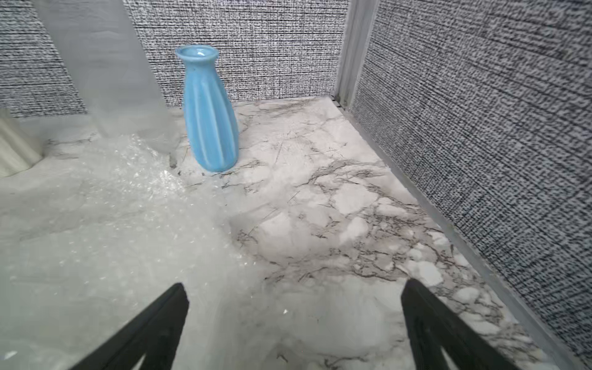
(1) From the gripper's perspective, how far above or below its aim is the blue vase located at (210, 121)? Reply in plain English.
Solution: Shift 4.1 cm up to line up.
(2) What distance along the pointing axis separates the jaws from the blue vase located at (210, 121)? Reply in plain English.
Solution: Around 15.9 cm forward.
(3) Which way should the end effector shift to line up with the blue vase located at (210, 121), left or right? Reply in plain English.
Solution: Left for the blue vase located at (210, 121).
